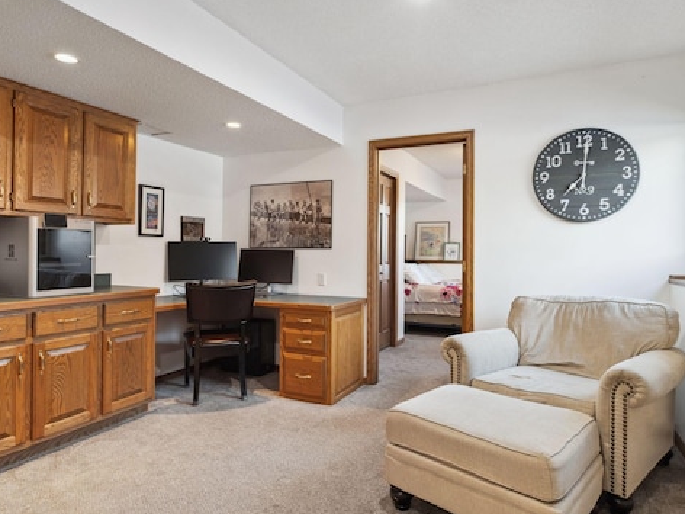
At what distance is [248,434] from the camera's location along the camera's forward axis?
2880 millimetres

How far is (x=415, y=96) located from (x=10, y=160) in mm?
2882

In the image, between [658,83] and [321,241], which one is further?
[321,241]

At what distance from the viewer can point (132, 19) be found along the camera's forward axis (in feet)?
6.76

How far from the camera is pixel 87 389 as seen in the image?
2.79 metres

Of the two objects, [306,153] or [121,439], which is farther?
[306,153]

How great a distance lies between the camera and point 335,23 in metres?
2.57

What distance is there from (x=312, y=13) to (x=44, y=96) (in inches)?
67.2

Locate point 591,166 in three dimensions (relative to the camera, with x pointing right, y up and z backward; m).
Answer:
(1.76, 0.64, -3.16)

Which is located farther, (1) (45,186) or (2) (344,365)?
(2) (344,365)

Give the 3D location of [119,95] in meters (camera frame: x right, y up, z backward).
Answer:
(-1.40, 1.02, -2.82)

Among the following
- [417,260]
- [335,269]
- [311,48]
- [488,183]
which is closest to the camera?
[311,48]

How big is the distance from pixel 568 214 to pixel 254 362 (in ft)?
9.64

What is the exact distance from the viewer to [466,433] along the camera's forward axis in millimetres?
1822

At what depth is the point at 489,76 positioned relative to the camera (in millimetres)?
3337

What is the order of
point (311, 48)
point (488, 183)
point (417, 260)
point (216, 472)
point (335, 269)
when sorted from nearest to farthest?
point (216, 472) < point (311, 48) < point (488, 183) < point (335, 269) < point (417, 260)

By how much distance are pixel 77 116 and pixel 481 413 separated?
117 inches

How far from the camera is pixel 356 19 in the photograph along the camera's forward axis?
2.52 meters

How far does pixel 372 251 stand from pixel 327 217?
543mm

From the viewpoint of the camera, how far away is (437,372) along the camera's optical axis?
14.4 ft

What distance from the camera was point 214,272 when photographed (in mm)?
4150

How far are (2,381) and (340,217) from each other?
2.65 metres

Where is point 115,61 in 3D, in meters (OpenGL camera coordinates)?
(-1.18, 1.02, -2.33)
